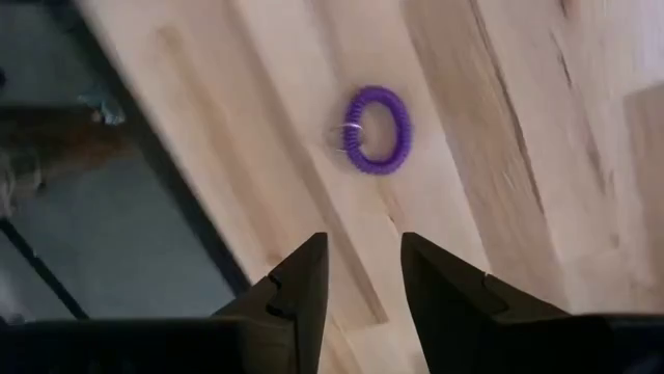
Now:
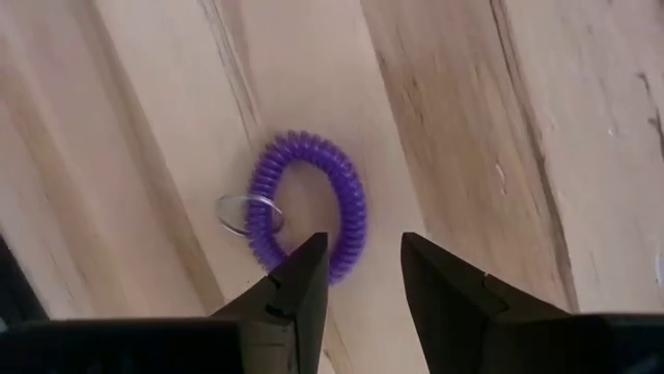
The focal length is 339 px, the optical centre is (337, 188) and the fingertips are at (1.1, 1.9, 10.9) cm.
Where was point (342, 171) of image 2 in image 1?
[398, 107]
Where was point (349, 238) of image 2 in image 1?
[402, 146]
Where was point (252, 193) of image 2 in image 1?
[346, 122]
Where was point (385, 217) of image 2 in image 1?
[422, 133]
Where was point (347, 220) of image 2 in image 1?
[400, 136]
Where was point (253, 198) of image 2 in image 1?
[346, 125]
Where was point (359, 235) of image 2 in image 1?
[408, 143]
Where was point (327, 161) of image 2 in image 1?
[388, 101]
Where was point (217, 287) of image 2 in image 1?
[326, 192]
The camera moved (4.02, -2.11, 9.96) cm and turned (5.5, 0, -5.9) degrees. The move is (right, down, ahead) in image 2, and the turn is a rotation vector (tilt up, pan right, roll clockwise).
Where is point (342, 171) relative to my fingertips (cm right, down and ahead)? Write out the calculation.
In image 1: (398, 107)
Lens distortion: small
With the camera's turn undone = (398, 107) rotated by (-5.5, 0, 5.9) degrees = (403, 147)
Shift in x = 403 − 342 = 61 px
Pixels from centre = 403 − 337 = 66 px
Depth = (focal length × move right − pixels from centre × move ahead) / shift = (339 × 4.02 − 66 × 9.96) / 61 = (1362.78 − 657.36) / 61 = 705.42 / 61 = 11.6 cm
Right of the camera = (x − centre x) × depth / focal length = (342 − 337) × 11.6 / 339 = 0.2 cm
Down from the camera = (y − centre y) × depth / focal length = (171 − 188) × 11.6 / 339 = -0.6 cm
Offset = (right, down, depth) − fingertips = (0.2, -0.6, 11.6) − (1.1, 1.9, 10.9) = (-0.9, -2.5, 0.7) cm
Would the fingertips close on that exact spot? no
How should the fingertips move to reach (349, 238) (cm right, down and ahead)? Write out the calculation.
In image 1: (402, 146)
Lens distortion: small
With the camera's turn undone = (402, 146) rotated by (-5.5, 0, 5.9) degrees = (404, 186)
Shift in x = 404 − 349 = 55 px
Pixels from centre = 404 − 337 = 67 px
Depth = (focal length × move right − pixels from centre × move ahead) / shift = (339 × 4.02 − 67 × 9.96) / 55 = (1362.78 − 667.32) / 55 = 695.46 / 55 = 12.6 cm
Right of the camera = (x − centre x) × depth / focal length = (349 − 337) × 12.6 / 339 = 0.4 cm
Down from the camera = (y − centre y) × depth / focal length = (238 − 188) × 12.6 / 339 = 1.9 cm
Offset = (right, down, depth) − fingertips = (0.4, 1.9, 12.6) − (1.1, 1.9, 10.9) = (-0.7, 0.0, 1.7) cm
Would the fingertips close on that exact spot? no
